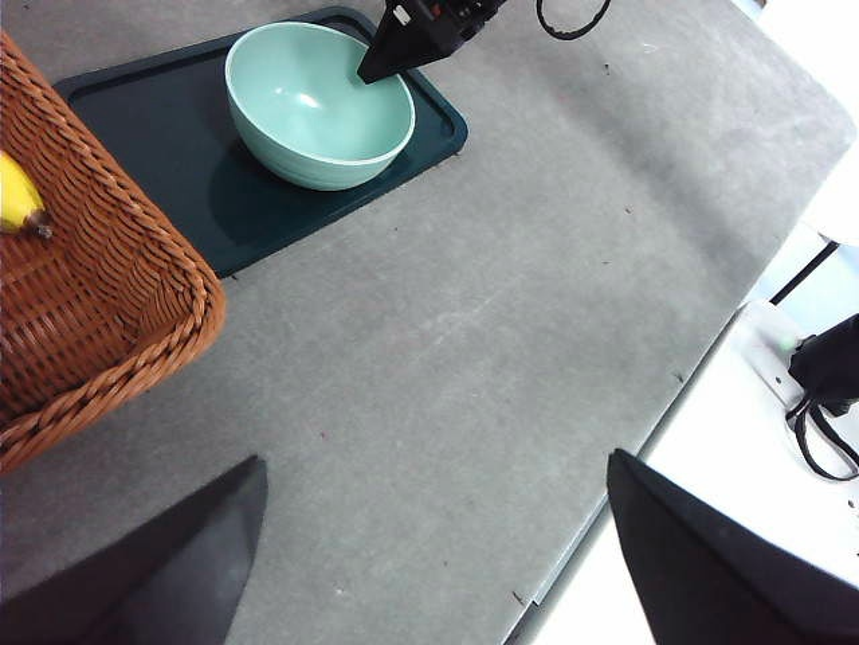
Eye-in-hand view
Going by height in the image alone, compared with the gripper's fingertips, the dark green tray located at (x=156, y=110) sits higher.
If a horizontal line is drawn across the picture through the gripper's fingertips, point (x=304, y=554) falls below it.
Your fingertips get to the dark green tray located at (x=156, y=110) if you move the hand 18.7 centimetres left, 6.1 centimetres up and 32.0 centimetres forward.
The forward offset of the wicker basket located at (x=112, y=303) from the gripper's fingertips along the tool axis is 20.0 centimetres.
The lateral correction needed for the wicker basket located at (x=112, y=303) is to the left.
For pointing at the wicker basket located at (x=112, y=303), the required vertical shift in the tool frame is down.
